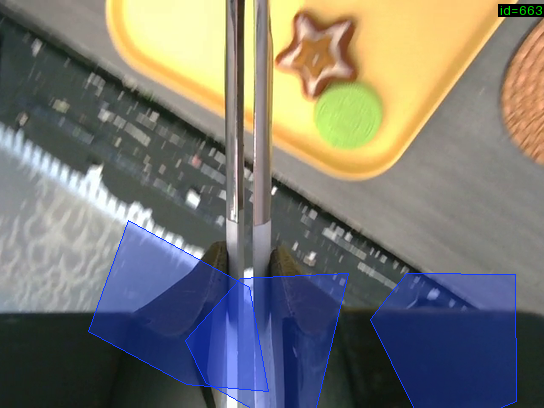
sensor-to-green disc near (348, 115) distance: 23.5 centimeters
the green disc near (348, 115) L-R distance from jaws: Right: 6.3 centimeters
